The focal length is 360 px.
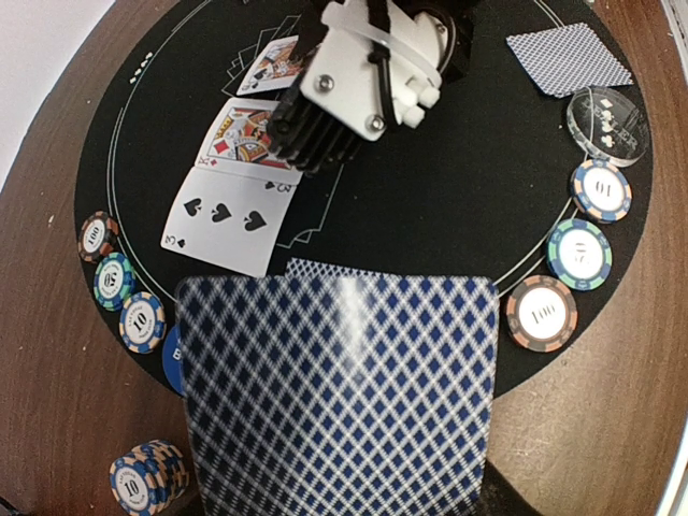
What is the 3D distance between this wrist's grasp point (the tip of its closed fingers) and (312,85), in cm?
12.0

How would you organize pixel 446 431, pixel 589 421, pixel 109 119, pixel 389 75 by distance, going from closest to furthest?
pixel 446 431 < pixel 389 75 < pixel 589 421 < pixel 109 119

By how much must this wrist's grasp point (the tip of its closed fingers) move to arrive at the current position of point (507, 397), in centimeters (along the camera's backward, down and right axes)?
(-7.5, 1.4, 7.9)

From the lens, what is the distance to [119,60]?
0.983 feet

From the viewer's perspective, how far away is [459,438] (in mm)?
62

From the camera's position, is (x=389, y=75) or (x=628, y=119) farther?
(x=628, y=119)

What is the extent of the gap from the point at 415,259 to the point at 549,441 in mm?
124

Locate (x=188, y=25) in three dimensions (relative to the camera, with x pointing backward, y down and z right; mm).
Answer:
(-284, -247, -167)

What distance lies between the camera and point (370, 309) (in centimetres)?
6.2

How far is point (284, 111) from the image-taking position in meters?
0.117

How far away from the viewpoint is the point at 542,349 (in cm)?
16.2

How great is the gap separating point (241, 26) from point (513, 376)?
13.52 inches

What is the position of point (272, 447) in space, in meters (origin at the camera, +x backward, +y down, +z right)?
(-0.059, 0.032, -0.015)

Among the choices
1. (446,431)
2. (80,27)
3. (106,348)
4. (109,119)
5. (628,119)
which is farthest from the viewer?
(80,27)

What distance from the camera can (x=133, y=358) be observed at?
0.684ft

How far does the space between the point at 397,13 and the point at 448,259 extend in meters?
0.123

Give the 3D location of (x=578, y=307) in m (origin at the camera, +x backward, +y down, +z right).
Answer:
(-0.168, 0.021, 0.121)

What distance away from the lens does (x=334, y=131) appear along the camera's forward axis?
0.128 metres

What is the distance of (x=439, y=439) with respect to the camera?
2.45 inches

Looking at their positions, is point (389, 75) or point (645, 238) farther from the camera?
point (645, 238)

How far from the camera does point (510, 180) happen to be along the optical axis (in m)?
0.191

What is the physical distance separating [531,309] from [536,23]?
0.740 ft

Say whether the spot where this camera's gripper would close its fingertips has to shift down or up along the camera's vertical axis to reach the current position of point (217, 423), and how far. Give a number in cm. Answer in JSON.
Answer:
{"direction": "up", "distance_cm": 2.6}

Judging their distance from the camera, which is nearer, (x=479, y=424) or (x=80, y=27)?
(x=479, y=424)

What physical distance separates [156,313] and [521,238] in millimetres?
223

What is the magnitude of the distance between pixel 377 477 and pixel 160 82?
345 mm

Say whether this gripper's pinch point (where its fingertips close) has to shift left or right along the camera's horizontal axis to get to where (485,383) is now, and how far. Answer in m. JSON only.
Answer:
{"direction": "right", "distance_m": 0.024}
